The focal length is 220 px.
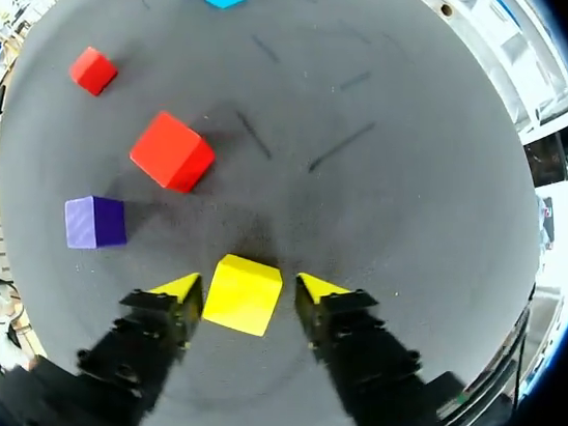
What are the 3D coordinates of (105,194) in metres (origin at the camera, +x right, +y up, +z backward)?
(-0.123, 0.011, -0.115)

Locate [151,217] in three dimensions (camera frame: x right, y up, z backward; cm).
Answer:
(-8.0, -0.4, -11.7)

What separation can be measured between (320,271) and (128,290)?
0.127m

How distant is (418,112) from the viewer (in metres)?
0.131

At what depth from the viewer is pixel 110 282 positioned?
0.371 ft

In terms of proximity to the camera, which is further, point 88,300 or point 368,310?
point 88,300

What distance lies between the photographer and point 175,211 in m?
0.118

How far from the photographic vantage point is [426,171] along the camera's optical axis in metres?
0.129

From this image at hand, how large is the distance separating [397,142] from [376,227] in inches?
2.31

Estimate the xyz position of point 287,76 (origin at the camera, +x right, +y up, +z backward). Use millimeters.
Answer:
(5, 90, -125)

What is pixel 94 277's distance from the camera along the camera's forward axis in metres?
0.112

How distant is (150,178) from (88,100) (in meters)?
0.116

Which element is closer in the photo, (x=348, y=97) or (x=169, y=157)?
(x=169, y=157)

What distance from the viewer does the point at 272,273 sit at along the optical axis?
4.06 inches

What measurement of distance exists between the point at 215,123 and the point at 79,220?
4.04 inches

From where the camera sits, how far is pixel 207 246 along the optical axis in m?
0.119

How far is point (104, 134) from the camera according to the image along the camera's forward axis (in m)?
0.115

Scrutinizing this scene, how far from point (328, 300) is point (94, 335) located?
18.8 centimetres

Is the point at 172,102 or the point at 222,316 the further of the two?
the point at 172,102

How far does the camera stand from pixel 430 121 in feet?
0.430

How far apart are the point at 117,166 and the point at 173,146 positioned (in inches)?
2.66
